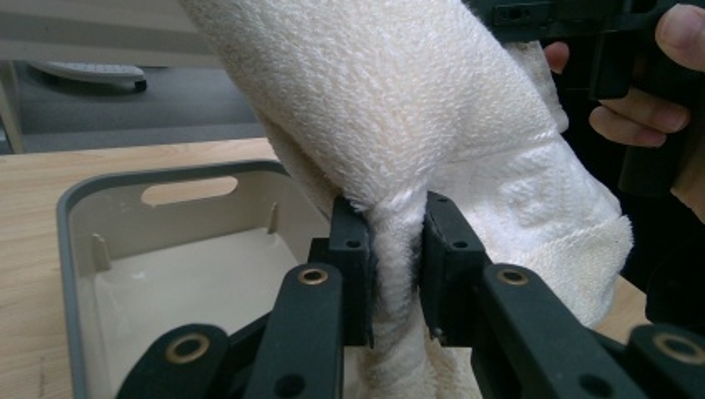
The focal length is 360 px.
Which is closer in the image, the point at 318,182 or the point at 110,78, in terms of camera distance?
the point at 318,182

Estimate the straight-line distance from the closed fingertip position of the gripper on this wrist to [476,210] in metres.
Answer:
0.037

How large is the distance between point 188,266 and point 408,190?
0.305 metres

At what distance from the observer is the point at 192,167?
322 millimetres

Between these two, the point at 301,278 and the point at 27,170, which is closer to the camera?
the point at 301,278

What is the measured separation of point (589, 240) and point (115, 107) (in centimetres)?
180.9

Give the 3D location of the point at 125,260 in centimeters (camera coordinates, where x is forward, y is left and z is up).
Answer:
(32.3, 20.4, -5.6)

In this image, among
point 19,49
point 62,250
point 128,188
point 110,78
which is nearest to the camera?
point 62,250

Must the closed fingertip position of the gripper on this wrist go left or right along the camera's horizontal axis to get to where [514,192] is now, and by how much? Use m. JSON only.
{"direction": "right", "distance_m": 0.049}

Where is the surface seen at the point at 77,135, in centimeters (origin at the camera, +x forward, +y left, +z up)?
(131.8, 101.1, 23.4)

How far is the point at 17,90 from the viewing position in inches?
54.04

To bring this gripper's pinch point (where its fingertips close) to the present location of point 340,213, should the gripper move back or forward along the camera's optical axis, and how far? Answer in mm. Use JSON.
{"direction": "back", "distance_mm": 23}

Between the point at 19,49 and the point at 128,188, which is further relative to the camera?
the point at 19,49

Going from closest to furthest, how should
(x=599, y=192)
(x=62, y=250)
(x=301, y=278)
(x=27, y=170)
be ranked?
(x=301, y=278) → (x=599, y=192) → (x=62, y=250) → (x=27, y=170)

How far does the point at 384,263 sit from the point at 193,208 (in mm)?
296

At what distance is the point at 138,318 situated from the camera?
285mm

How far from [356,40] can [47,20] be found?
1.364m

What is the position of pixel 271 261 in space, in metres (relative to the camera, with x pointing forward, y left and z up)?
(0.368, 0.081, -0.065)

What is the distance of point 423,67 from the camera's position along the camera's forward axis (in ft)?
0.300

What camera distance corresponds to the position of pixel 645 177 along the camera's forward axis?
20.2cm

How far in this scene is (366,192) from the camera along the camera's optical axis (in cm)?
8.7

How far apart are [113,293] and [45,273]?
6.0 cm

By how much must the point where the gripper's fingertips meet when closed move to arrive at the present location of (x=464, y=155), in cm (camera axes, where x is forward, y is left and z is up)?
(0.3, -2.6, 2.1)

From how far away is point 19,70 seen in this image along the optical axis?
153.9 cm

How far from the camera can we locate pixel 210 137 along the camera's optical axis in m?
1.538

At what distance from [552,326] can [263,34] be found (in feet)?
0.256

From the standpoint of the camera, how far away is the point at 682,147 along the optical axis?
19.3 cm
